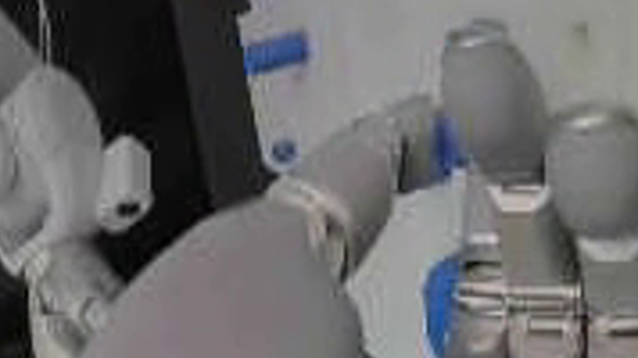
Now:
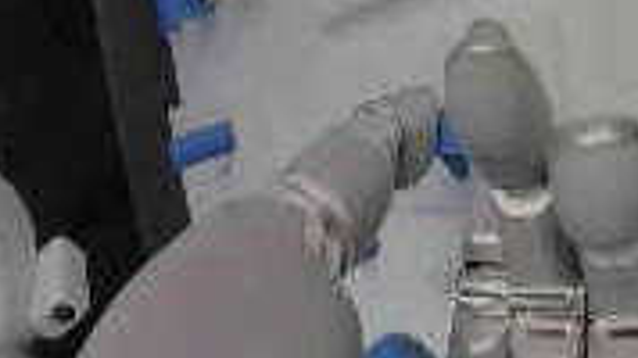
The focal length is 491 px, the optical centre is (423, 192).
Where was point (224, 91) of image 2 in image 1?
[299, 0]
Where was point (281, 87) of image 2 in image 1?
[362, 2]
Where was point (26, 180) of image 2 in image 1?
[88, 69]
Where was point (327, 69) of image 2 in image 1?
out of view
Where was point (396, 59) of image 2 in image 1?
out of view
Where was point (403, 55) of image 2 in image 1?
out of view
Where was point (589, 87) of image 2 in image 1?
out of view
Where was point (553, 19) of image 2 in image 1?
out of view
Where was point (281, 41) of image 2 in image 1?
out of view
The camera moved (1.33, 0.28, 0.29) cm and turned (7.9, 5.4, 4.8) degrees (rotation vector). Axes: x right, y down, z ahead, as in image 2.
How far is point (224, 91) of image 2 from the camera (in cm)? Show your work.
Match in image 1: (299, 0)
Lens distortion: too large to triangulate
Depth: about 28.4 cm
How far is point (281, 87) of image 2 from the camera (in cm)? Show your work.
Match in image 1: (362, 2)
Lens distortion: too large to triangulate
Depth: about 23.9 cm
